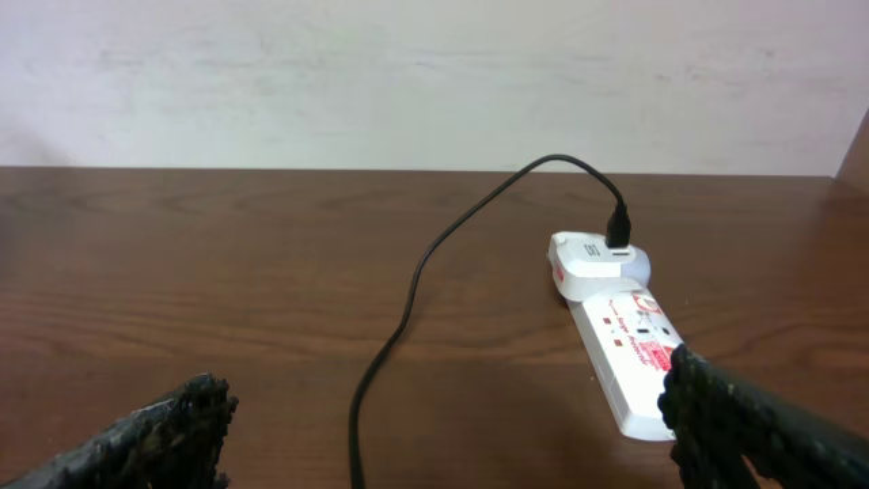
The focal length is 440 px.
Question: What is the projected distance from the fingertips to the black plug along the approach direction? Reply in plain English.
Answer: Roughly 0.245 metres ahead of the tips.

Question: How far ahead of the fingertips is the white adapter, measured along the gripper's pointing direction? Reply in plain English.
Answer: Roughly 0.180 metres.

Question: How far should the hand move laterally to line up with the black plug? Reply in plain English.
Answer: My estimate is 0.145 metres to the right.

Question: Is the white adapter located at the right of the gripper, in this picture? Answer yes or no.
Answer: Yes.

